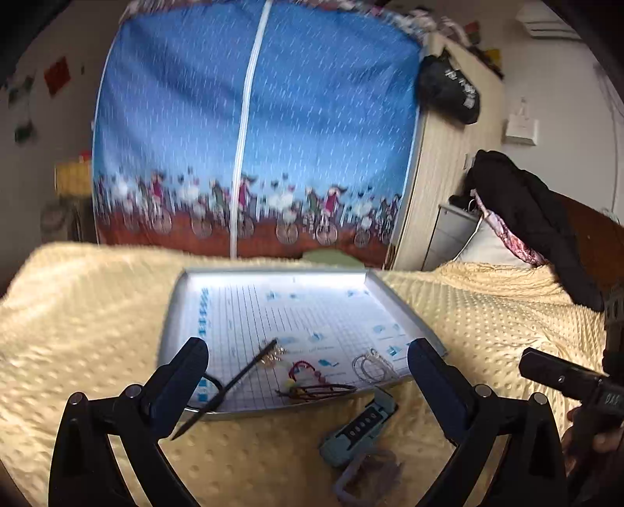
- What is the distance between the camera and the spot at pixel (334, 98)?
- about 78.3 centimeters
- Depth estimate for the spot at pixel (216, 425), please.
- about 17.9 centimeters
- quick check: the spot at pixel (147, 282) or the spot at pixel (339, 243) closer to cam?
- the spot at pixel (147, 282)
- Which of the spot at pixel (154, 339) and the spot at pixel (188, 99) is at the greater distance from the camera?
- the spot at pixel (188, 99)
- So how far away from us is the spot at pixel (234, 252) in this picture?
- about 102.3 centimeters
